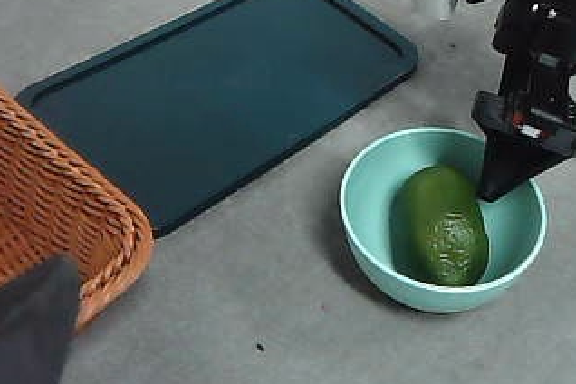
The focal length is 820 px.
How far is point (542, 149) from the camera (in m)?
0.49
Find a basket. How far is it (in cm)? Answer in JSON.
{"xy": [15, 200], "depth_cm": 49.4}
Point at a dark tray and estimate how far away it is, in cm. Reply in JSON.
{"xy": [183, 111], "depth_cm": 58.7}
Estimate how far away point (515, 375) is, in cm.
46.4
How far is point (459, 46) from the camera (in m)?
0.67
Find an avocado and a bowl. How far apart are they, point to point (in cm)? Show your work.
Avocado: pixel (442, 220), depth ≈ 48.7 cm
Bowl: pixel (390, 160), depth ≈ 52.1 cm
Offset in the image plane ≈ 4.4 cm
Depth offset = 52.1 - 48.7 = 3.4 cm
Straight-line distance = √(offset in the image plane² + depth offset²) = √(4.4² + 3.4²) = 5.6 cm
